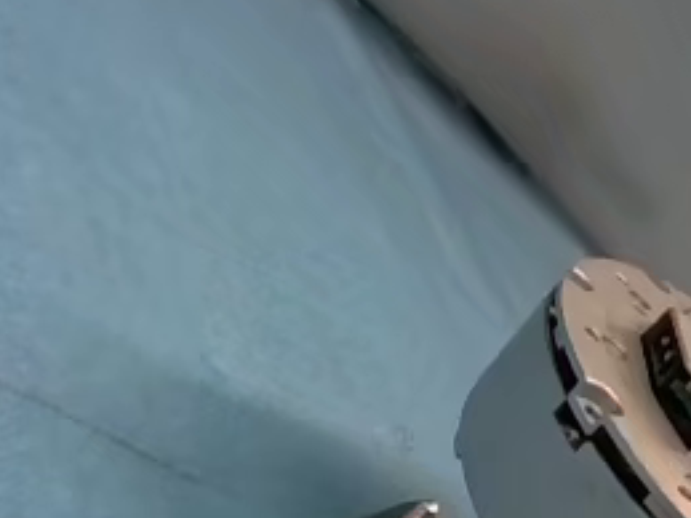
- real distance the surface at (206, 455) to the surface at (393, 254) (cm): 18.7
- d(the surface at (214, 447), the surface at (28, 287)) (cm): 4.3
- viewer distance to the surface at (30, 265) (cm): 18.9
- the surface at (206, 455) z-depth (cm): 19.3
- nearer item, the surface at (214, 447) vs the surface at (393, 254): surface at (214, 447)
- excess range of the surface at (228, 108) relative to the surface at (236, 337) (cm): 9.6
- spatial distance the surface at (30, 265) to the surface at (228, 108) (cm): 15.1
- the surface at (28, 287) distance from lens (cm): 18.4
